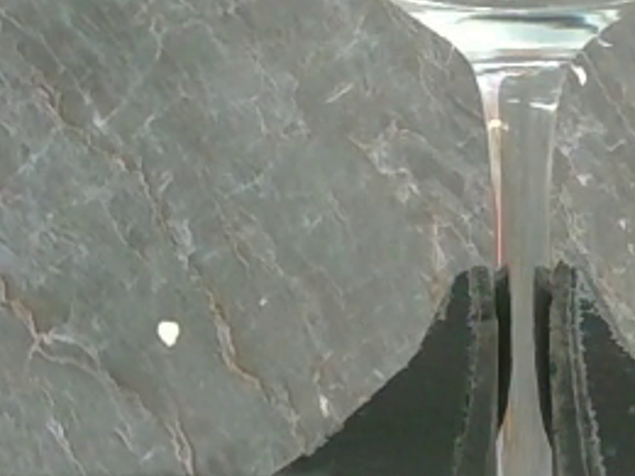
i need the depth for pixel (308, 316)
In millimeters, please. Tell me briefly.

From the lens, pixel (308, 316) is about 351mm away.

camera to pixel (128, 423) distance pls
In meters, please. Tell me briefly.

The estimated depth of pixel (128, 423) from the camera is 0.320m.

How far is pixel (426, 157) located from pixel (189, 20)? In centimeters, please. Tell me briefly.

A string stretched from pixel (426, 157) to pixel (189, 20) would measure 9.5cm.

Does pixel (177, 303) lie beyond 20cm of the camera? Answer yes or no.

Yes.

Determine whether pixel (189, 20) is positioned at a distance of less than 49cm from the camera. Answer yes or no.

Yes.

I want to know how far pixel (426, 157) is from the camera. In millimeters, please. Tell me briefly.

Pixel (426, 157) is at a depth of 383mm.

